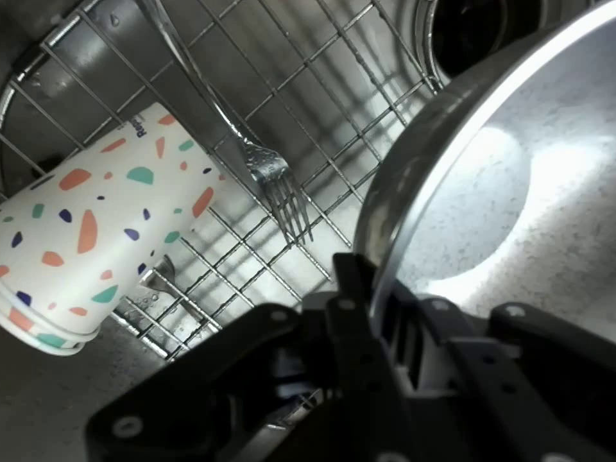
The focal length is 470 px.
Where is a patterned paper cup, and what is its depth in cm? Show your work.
Location: (94, 224)
Opposite edges: (45, 174), (138, 282)
Size in pixels = √((138 - 45)² + (282 - 174)²) = 143 px
True size ≈ 6.9 cm
Distance = focal length × true size / size in pixels = 470 × 6.9 / 143 = 22.7 cm
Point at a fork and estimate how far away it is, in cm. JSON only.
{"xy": [267, 163], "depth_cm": 30.2}
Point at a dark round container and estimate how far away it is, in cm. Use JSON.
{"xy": [466, 32], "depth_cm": 28.0}
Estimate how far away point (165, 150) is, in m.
0.227
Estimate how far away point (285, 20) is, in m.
0.281
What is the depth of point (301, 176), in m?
0.321
